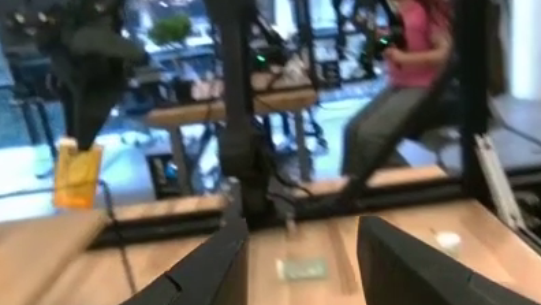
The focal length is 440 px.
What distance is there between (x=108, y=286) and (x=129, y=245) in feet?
0.414

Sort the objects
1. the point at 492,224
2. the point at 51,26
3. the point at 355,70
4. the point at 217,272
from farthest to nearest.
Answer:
the point at 355,70 → the point at 492,224 → the point at 51,26 → the point at 217,272

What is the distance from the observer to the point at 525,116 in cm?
383.9

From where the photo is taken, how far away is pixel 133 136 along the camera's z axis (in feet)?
14.052

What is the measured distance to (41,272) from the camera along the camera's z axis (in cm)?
38.6

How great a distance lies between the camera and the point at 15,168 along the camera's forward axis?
4305mm

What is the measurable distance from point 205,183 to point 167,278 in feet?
8.888

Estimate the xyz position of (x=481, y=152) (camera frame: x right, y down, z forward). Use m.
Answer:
(0.329, 0.000, 0.696)

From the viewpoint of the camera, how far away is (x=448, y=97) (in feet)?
2.299

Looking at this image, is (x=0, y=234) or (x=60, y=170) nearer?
(x=60, y=170)

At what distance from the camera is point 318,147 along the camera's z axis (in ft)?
11.572

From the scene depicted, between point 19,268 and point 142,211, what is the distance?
0.487m

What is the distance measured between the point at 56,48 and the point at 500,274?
0.550 m

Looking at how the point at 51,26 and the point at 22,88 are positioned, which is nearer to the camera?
the point at 51,26

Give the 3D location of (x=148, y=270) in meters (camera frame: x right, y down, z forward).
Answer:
(-0.185, 0.177, 0.660)

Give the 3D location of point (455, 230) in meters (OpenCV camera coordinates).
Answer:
(0.270, 0.114, 0.648)

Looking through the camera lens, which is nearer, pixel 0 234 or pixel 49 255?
pixel 49 255

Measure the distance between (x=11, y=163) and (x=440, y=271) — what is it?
5134mm

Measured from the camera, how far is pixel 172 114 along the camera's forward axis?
1964 mm

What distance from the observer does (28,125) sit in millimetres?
4366

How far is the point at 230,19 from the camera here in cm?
67.0

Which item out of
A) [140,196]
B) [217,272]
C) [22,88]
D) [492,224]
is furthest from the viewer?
[22,88]
